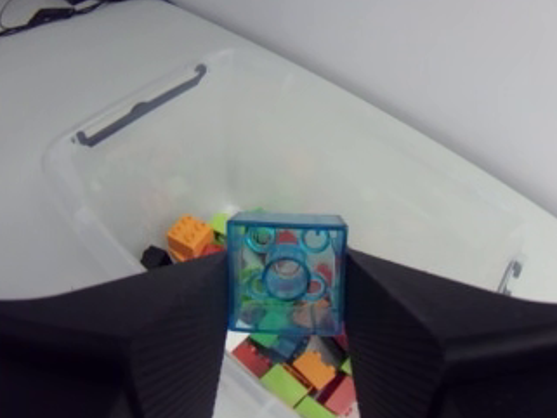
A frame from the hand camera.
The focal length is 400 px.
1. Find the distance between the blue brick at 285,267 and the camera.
approx. 10.2 cm
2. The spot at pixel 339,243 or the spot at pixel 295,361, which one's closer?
the spot at pixel 339,243
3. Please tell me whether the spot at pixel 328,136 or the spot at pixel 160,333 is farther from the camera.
the spot at pixel 328,136
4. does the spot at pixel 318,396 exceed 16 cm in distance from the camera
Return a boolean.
true
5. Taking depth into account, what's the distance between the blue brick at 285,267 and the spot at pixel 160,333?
approx. 5.2 cm
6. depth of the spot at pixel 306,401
approx. 28.1 cm
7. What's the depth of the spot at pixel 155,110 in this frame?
approx. 29.2 cm
